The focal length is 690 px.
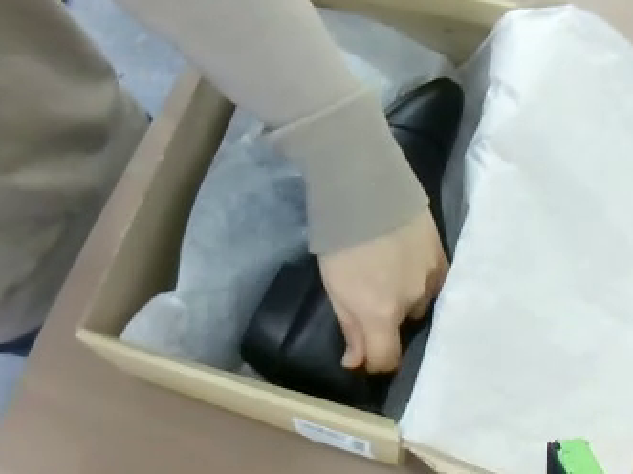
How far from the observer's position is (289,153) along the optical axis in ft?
1.31

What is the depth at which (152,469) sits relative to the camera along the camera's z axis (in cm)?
49.5

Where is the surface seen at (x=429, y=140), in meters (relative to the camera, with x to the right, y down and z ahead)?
(0.084, -0.072, 0.507)

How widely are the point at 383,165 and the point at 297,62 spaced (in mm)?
77

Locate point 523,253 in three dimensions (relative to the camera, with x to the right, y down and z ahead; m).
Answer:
(0.132, 0.010, 0.432)

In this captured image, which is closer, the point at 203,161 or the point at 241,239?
the point at 241,239

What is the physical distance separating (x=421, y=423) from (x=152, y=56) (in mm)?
1666

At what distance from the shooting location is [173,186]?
501mm

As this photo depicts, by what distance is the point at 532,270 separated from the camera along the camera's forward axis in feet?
1.42

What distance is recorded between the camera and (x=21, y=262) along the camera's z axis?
24.48 inches

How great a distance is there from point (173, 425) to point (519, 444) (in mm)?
259

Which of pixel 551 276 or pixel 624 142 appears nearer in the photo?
pixel 551 276

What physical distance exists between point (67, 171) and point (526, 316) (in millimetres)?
415

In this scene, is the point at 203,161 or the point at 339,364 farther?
the point at 203,161

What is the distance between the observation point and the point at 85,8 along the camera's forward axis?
1.97 metres

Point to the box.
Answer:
(192,377)

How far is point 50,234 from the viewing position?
0.64 meters

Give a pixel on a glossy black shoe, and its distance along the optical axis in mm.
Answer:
[312,316], 461 mm

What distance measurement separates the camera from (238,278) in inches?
18.74
